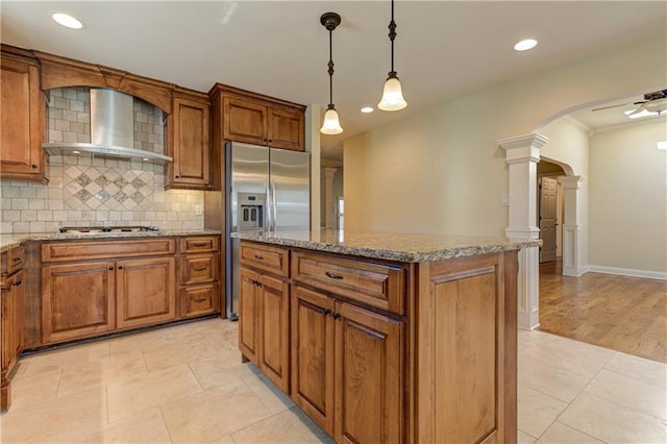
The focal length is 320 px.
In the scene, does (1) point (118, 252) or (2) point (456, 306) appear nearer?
(2) point (456, 306)

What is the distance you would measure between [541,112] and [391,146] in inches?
77.6

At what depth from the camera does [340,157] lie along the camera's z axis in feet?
24.3

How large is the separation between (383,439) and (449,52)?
2.71 metres

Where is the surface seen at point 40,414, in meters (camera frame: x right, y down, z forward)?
(-1.56, 1.02, 1.68)

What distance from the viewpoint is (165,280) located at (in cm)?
295

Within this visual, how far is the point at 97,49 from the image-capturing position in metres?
2.51

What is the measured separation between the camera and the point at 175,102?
3.23 metres

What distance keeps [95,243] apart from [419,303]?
2748 mm

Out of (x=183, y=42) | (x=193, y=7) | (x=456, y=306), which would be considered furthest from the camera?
(x=183, y=42)

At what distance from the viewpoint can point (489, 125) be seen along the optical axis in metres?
3.32

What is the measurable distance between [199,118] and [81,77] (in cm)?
100

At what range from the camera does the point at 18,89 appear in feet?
8.14

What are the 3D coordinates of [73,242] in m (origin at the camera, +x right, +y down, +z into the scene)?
(-2.08, 0.16, 2.52)

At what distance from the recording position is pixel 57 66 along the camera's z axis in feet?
8.70

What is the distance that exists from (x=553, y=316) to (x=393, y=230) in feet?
6.82

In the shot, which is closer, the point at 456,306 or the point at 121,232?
the point at 456,306

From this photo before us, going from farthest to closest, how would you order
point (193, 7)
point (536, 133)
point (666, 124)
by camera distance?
1. point (666, 124)
2. point (536, 133)
3. point (193, 7)

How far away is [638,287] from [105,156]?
274 inches

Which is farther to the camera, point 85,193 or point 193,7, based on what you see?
point 85,193

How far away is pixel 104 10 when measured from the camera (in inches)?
80.7

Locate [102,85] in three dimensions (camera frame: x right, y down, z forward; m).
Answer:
(-2.08, -1.23, 2.85)

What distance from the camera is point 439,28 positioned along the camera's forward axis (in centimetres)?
225
